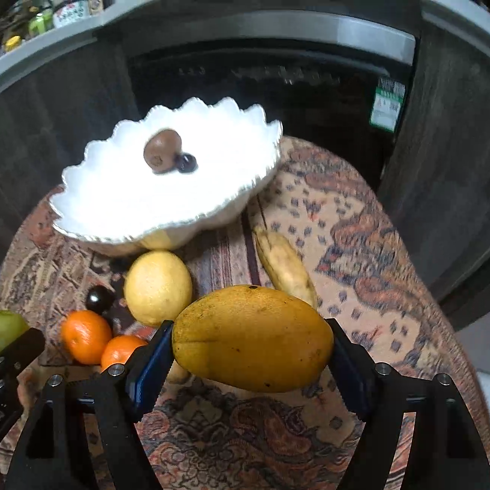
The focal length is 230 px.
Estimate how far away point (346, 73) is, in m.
0.244
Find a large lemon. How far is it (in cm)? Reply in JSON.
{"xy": [158, 288], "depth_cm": 15.2}
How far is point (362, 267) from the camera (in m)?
0.201
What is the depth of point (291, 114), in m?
0.352
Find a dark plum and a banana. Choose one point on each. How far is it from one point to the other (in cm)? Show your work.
Dark plum: at (99, 299), depth ≈ 18.2 cm
Banana: at (285, 268), depth ≈ 18.1 cm
Difference across the image ≈ 16.9 cm
Depth difference = 18.2 − 18.1 = 0.1 cm
Total distance = √(difference across the image² + depth difference²) = √(16.9² + 0.1²) = 16.9 cm
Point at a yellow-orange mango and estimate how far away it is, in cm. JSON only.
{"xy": [253, 337], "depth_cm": 8.9}
